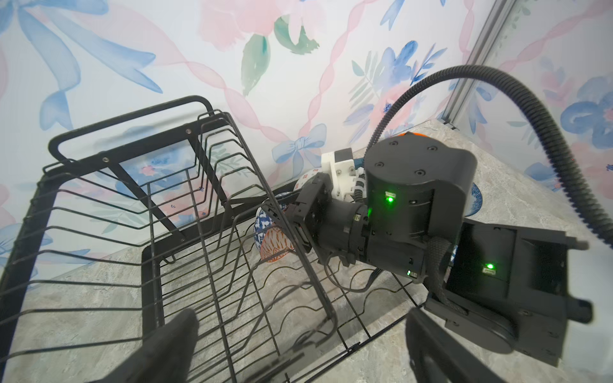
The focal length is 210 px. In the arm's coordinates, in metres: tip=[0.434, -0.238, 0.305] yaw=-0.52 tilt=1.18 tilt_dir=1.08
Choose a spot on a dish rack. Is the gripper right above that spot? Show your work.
Dish rack: at (282, 325)
Going straight down, the gripper lands at: (303, 336)
Error right in the image ≈ -0.046 m
Error up in the image ≈ 0.054 m
Image right, in the arm's axes = (cos(yaw), sin(yaw)) = (cos(-0.52), sin(-0.52)) = (0.868, -0.497)
Image up, in the arm's axes = (-sin(yaw), cos(yaw)) = (0.497, 0.868)
Move = error right · image right + error up · image up = -0.046 · (0.868, -0.497) + 0.054 · (0.497, 0.868) = (-0.013, 0.070) m
Goal = tip + move = (0.434, -0.238) + (-0.013, 0.070) = (0.421, -0.168) m
Distance to move = √((-0.013)² + 0.070²) = 0.071 m
Lined up (within 0.02 m)? 0.071 ≥ 0.02, so no
